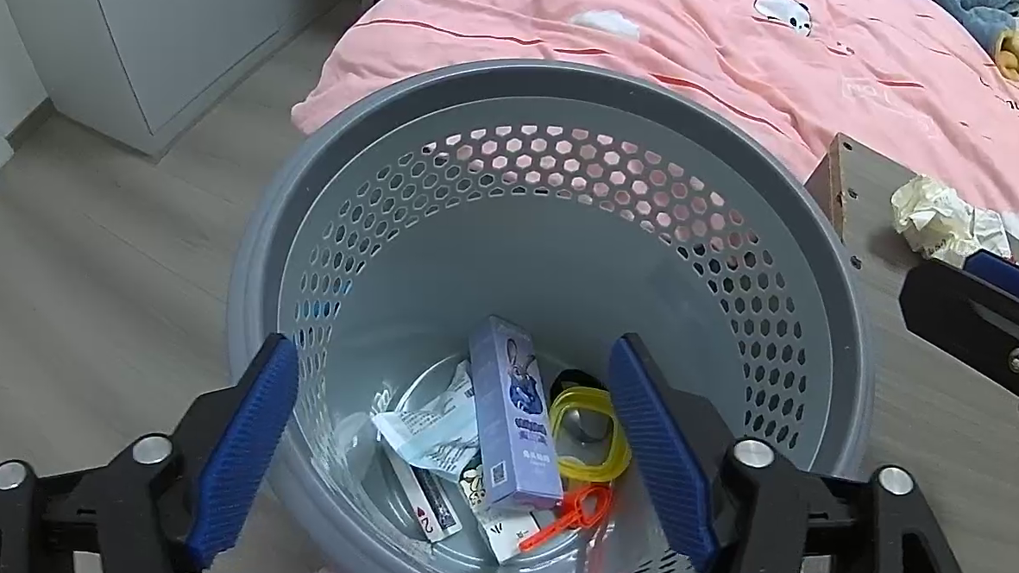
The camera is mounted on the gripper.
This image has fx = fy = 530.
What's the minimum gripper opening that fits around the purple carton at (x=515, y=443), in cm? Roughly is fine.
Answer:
5 centimeters
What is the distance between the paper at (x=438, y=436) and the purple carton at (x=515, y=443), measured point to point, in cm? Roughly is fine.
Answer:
6 centimeters
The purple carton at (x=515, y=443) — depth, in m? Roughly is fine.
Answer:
0.33 meters
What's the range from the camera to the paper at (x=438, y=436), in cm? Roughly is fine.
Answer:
35 centimeters
